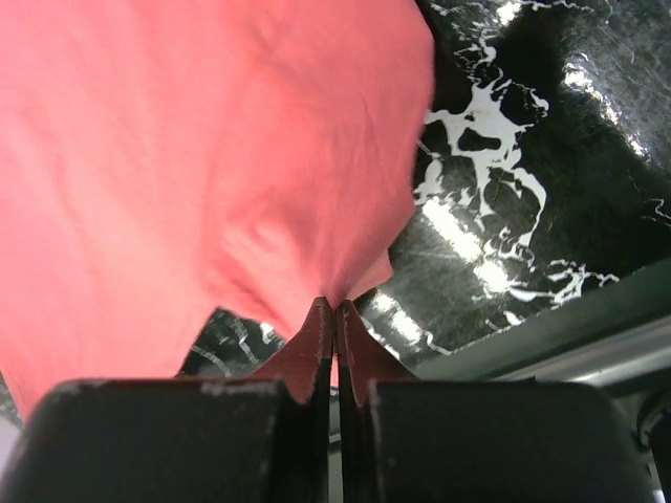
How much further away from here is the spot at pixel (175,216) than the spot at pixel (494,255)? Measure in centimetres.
5.7 centimetres

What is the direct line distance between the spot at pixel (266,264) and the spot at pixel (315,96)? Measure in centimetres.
9.8 centimetres

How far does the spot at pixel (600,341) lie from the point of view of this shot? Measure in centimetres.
20.3 centimetres

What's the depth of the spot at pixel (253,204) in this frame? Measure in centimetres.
22.4 centimetres

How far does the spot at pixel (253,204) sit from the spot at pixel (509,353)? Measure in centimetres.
16.3 centimetres

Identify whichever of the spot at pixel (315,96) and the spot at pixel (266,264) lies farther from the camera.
the spot at pixel (266,264)

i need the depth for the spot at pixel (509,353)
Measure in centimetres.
22.6 centimetres

